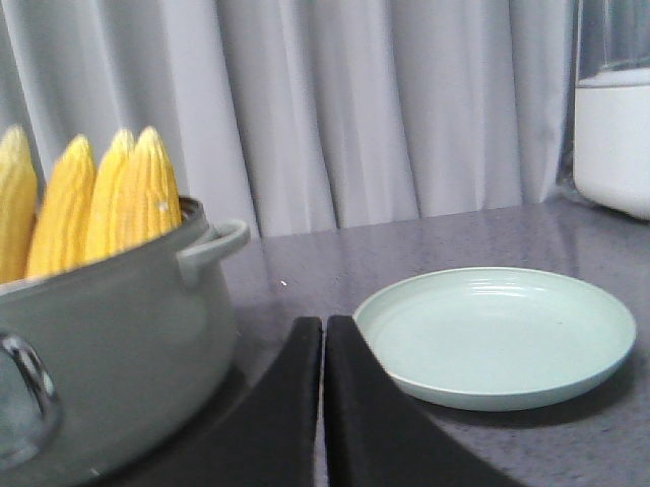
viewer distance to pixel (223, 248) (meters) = 0.335
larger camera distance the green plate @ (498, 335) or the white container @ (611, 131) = white container
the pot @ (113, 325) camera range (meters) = 0.291
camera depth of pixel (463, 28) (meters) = 0.708
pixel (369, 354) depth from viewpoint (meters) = 0.097
